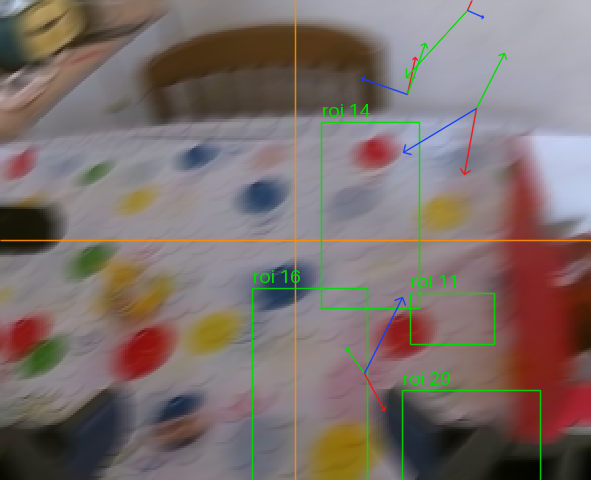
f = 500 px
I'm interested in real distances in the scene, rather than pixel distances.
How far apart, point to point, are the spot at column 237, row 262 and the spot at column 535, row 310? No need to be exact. 10 in
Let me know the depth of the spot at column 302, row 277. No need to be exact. 16 in
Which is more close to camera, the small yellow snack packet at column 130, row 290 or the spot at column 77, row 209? the small yellow snack packet at column 130, row 290
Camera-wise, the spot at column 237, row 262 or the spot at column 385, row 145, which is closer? the spot at column 237, row 262
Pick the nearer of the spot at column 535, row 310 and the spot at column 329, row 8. the spot at column 535, row 310
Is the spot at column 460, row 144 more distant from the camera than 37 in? no
